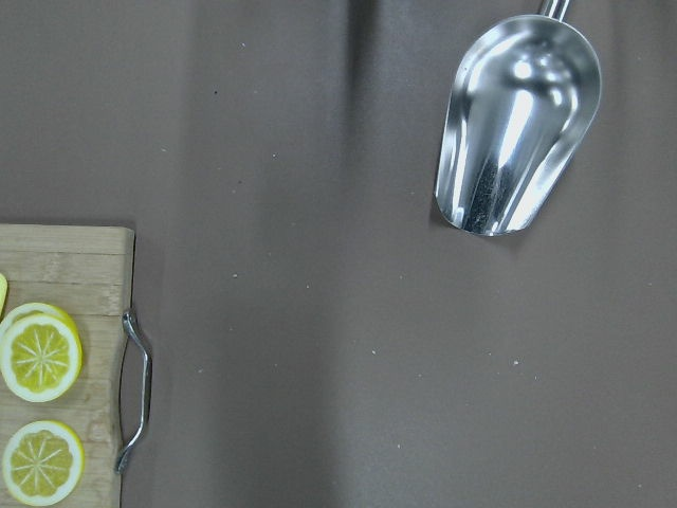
estimated 3D distance, the point at 117,162 to the point at 528,491 (meters) = 0.393
camera depth of the point at 117,162 (meters) = 0.381
the point at 253,406 / the point at 465,18 distance (meters) = 0.337
the point at 250,167 distance from viewpoint (meters) = 0.377
the point at 528,491 depth estimate (meters) = 0.351
the point at 250,167 / the point at 600,176 distance (meters) = 0.264
